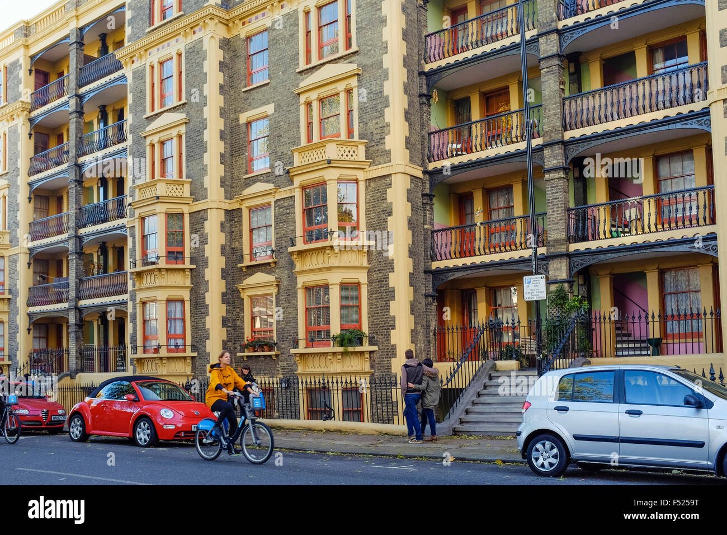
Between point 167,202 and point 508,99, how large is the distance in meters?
12.3

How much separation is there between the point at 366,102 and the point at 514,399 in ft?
33.4

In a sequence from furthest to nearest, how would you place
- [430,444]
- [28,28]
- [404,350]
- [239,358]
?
[28,28]
[239,358]
[404,350]
[430,444]

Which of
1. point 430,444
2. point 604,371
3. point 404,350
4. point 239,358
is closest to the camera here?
point 604,371

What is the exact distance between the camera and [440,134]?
2389 centimetres

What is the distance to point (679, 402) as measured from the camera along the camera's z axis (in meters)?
10.4

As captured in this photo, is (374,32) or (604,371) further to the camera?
(374,32)

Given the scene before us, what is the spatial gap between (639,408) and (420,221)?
1342 centimetres

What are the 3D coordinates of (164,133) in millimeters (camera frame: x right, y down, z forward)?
(-7393, -4966, 28484)

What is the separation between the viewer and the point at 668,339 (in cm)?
2089

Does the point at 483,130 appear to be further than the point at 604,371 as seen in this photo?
Yes

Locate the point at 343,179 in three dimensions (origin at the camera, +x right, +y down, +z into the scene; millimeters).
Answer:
(-594, -2634, 22969)

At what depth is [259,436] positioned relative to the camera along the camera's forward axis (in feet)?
42.1

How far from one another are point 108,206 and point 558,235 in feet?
65.5

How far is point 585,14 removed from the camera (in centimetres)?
2097

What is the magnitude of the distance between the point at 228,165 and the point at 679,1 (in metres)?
15.1

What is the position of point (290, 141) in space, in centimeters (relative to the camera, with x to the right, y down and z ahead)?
(-238, -409, 2503)

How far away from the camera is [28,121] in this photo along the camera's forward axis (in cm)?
3759

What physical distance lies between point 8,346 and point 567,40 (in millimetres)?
29434

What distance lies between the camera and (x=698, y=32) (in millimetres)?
20531

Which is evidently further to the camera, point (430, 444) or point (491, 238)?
point (491, 238)

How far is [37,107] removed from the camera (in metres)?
37.1

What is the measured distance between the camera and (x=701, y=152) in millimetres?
20578
